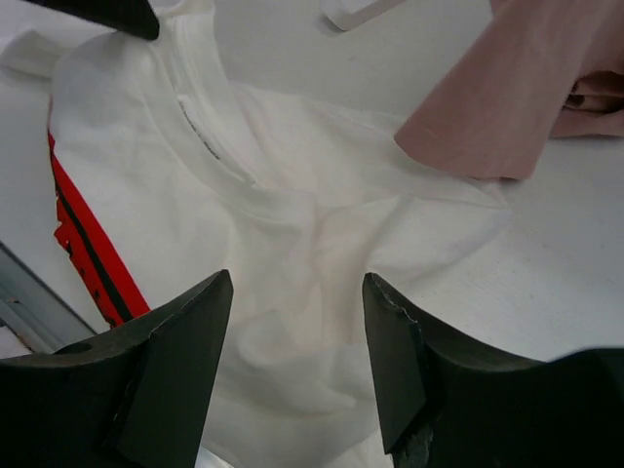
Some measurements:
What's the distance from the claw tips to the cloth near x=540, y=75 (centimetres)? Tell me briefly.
My estimate: 20.8 cm.

